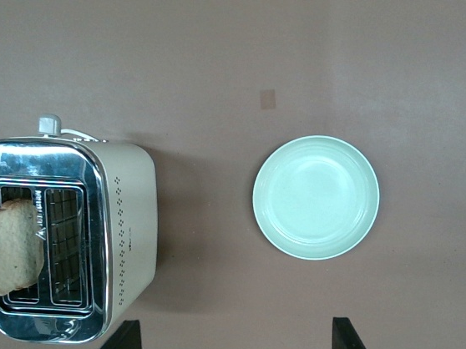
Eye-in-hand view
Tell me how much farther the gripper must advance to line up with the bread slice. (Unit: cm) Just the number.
19.7
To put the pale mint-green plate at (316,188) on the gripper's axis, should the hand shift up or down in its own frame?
up
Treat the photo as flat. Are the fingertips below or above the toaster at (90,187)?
below
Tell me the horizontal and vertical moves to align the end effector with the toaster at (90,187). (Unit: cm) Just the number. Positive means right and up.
(-17.7, +6.3)
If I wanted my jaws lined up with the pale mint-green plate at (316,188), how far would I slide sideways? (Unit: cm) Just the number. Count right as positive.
+10.3
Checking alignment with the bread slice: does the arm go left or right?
left
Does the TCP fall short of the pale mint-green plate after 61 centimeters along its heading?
no
